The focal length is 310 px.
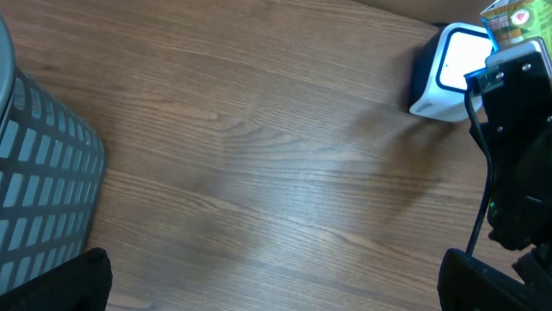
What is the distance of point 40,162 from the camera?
261mm

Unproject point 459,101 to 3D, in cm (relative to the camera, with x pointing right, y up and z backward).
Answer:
(26.3, 7.7, -45.1)

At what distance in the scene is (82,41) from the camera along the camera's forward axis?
47.2 centimetres

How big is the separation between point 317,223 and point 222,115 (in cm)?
21.6

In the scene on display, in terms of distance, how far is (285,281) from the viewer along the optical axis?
1.471 feet

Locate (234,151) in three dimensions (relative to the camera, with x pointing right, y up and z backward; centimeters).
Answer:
(-6.3, 0.6, -47.0)

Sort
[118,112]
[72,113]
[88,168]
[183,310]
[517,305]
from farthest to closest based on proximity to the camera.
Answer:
[118,112]
[183,310]
[88,168]
[72,113]
[517,305]

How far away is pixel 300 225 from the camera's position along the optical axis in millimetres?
462

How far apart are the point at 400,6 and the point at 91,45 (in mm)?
498

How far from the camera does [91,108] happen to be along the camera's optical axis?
458mm

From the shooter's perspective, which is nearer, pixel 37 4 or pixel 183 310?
pixel 183 310

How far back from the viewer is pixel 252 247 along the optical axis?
17.75 inches

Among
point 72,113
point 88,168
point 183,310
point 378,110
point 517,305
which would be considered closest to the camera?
point 517,305

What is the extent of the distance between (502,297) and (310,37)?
1.628 feet

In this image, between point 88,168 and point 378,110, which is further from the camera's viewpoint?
point 378,110

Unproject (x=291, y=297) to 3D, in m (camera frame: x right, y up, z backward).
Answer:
(0.023, -0.203, -0.446)

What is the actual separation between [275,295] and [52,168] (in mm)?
321

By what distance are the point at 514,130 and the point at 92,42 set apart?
56.1cm

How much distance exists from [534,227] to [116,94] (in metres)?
0.517

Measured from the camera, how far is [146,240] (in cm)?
43.8

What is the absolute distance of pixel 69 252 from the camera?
366 millimetres

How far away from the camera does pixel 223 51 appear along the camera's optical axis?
1.615ft

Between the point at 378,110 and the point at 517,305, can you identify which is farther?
the point at 378,110
